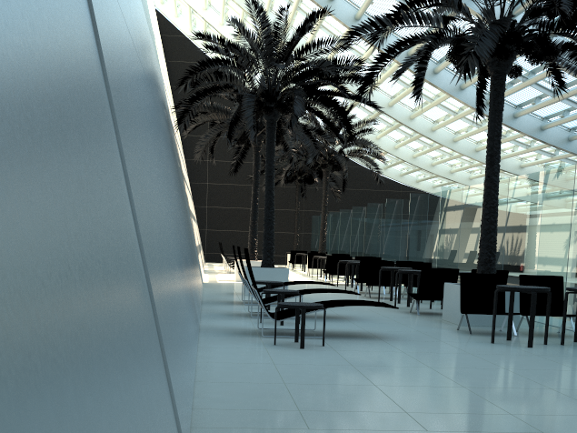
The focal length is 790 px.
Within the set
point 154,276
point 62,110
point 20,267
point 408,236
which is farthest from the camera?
point 408,236

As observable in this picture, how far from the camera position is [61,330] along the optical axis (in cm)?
180

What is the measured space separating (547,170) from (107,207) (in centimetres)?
1096

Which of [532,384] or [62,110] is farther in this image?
[532,384]

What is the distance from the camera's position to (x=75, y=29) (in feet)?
11.5

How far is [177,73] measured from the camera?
43332 millimetres

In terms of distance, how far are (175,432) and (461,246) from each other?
15104mm

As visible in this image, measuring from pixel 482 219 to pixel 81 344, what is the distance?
12117 mm

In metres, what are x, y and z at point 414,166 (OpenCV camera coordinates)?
(5.86, -2.26, 37.92)

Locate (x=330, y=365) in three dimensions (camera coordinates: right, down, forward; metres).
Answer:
(0.44, 1.53, 8.11)

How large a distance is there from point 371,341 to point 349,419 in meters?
4.76

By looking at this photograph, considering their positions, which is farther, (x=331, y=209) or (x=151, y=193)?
(x=331, y=209)

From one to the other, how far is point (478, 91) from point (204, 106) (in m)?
10.4

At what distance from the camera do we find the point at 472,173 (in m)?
38.1

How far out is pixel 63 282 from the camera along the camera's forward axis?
1.96 meters

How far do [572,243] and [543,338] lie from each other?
223 cm

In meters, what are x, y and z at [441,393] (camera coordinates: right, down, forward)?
(1.32, 1.52, 6.74)

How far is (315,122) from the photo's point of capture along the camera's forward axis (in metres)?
31.5

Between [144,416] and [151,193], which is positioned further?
[151,193]

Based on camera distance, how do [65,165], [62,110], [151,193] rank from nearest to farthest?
[65,165], [62,110], [151,193]

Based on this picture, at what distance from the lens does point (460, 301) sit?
39.7 ft

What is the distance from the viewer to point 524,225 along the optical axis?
15.0 metres

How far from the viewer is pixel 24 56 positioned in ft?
7.00
